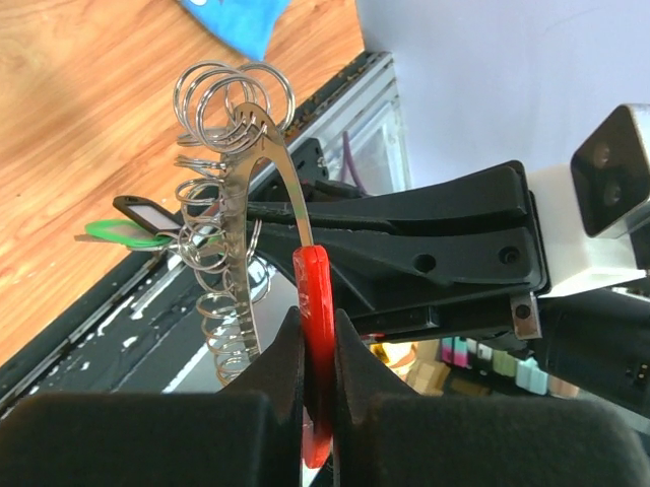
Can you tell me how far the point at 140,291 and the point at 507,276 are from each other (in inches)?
13.89

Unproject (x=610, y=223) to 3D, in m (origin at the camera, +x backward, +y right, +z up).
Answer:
(-0.168, 0.110, 0.008)

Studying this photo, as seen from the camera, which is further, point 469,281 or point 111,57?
point 111,57

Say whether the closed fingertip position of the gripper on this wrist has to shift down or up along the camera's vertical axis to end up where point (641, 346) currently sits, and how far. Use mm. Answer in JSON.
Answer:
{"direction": "down", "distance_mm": 28}

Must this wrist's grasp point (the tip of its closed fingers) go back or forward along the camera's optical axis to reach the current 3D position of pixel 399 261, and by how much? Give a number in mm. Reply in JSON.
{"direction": "forward", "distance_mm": 31}

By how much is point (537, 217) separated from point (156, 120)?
327mm

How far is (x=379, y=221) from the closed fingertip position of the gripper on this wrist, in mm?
54

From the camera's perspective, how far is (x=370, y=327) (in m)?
0.215

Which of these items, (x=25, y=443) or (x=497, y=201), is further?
(x=497, y=201)

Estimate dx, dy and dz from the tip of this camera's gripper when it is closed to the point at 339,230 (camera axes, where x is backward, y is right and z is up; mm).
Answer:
(-34, 7, 25)

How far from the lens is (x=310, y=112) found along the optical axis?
1.888 feet

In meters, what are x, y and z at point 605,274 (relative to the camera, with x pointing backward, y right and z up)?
(-0.175, 0.113, -0.013)

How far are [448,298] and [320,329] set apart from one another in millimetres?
99

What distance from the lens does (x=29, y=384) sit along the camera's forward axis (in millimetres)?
358

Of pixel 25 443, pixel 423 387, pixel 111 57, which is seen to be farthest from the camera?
pixel 423 387

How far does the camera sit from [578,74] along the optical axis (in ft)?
1.758

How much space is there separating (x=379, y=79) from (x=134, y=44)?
395 millimetres

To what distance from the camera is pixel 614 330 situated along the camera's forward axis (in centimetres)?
21.0

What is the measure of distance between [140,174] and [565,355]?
1.158 ft

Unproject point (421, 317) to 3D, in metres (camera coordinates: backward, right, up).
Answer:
(-0.201, 0.045, -0.034)

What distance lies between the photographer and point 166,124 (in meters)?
0.396

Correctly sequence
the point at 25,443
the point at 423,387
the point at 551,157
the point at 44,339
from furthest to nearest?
the point at 423,387 > the point at 551,157 > the point at 44,339 > the point at 25,443

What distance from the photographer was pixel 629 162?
0.159 m

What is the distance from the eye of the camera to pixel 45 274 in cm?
34.3

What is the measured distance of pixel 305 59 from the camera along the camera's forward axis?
52.1cm

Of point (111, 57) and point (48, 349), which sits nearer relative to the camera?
point (111, 57)

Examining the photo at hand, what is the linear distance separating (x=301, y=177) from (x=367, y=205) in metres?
0.376
